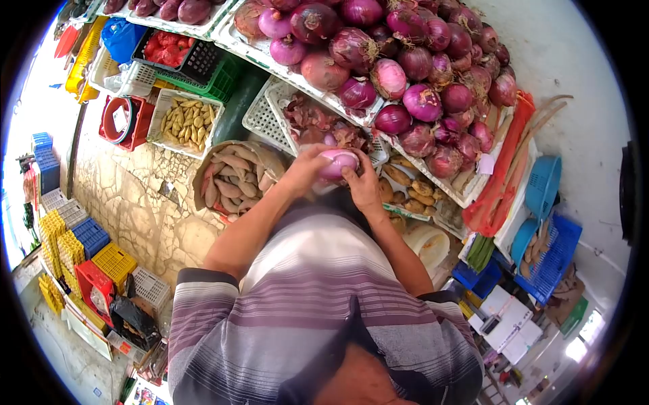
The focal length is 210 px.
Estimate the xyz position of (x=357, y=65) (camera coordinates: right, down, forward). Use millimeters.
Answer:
(87, -303, 410)

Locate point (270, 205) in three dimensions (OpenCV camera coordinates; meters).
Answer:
(-0.103, 0.021, 0.422)

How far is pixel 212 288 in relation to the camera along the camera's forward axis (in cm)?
26.6

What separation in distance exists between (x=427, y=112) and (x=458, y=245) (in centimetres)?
188.7

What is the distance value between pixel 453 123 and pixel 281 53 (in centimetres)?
43.3

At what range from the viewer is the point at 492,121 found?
51.3 centimetres

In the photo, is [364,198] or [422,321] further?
[364,198]

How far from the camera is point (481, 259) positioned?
4.059 ft

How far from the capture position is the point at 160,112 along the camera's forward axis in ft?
3.08

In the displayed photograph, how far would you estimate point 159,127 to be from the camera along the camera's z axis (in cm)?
100.2

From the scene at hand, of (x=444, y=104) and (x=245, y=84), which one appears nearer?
(x=444, y=104)

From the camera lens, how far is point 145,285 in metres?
1.21

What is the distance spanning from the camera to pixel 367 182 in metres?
0.44

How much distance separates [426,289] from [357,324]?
0.30 m

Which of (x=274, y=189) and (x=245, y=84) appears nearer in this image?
(x=274, y=189)

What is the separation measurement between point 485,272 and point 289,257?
7.300 ft

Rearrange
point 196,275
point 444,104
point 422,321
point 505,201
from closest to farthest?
point 422,321, point 196,275, point 444,104, point 505,201

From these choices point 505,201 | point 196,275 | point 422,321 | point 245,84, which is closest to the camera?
point 422,321

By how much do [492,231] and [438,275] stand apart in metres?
1.40

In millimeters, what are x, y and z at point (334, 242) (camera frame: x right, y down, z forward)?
(23, 76, 324)

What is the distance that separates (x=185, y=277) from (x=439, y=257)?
1627 millimetres

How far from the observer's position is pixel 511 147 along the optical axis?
54.8cm

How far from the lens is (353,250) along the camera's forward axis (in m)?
0.32
